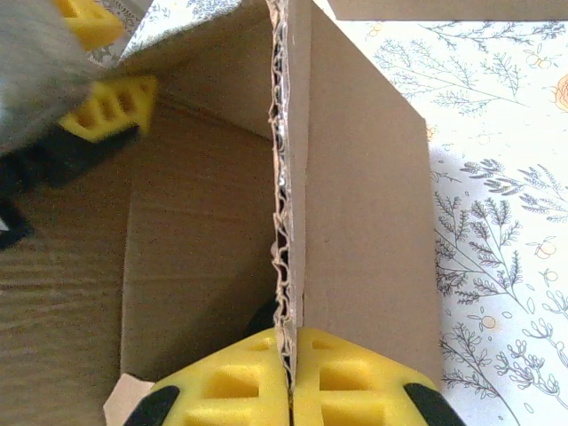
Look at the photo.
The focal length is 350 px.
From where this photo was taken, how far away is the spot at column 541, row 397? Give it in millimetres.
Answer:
The estimated depth of the spot at column 541, row 397 from the camera is 236 mm.
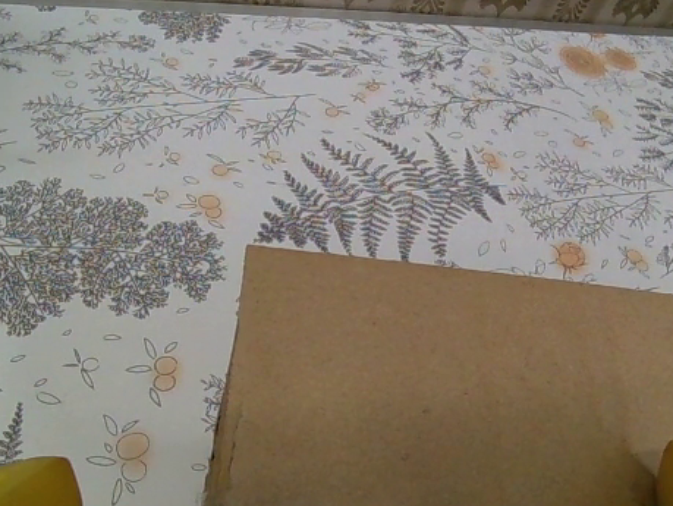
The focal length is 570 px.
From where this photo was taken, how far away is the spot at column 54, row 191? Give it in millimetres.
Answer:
The estimated depth of the spot at column 54, row 191 from the camera is 299 mm.
